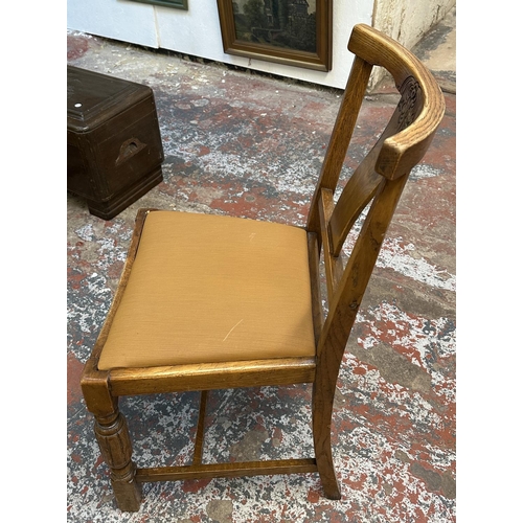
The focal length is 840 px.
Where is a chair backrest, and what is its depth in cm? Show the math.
Location: (367, 181)
Edge pixels: (323, 385), (399, 46)
Size in the image = √((399 - 323)² + (385 - 46)²) = 347 px
Physical size ≈ 61.9 cm
Distance = focal length · physical size / size in the image = 840 · 61.9 / 347 = 149.8 cm
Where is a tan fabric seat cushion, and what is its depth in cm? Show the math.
Location: (213, 293)
Edge pixels: (115, 314), (308, 274)
Size in the image = √((308 - 115)² + (314 - 274)²) = 197 px
Physical size ≈ 39.1 cm
Distance = focal length · physical size / size in the image = 840 · 39.1 / 197 = 166.7 cm
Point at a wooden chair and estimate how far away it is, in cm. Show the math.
Location: (257, 289)
Edge pixels: (111, 477), (433, 80)
Size in the image = √((433 - 111)² + (477 - 80)²) = 511 px
Physical size ≈ 98.7 cm
Distance = focal length · physical size / size in the image = 840 · 98.7 / 511 = 162.2 cm
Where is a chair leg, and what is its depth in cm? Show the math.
Location: (324, 441)
Edge pixels: (317, 383), (330, 498)
Size in the image = √((330 - 317)² + (498 - 383)²) = 116 px
Physical size ≈ 23.6 cm
Distance = focal length · physical size / size in the image = 840 · 23.6 / 116 = 170.9 cm
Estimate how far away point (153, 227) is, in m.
1.866
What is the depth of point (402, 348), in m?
2.176
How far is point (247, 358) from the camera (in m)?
1.585
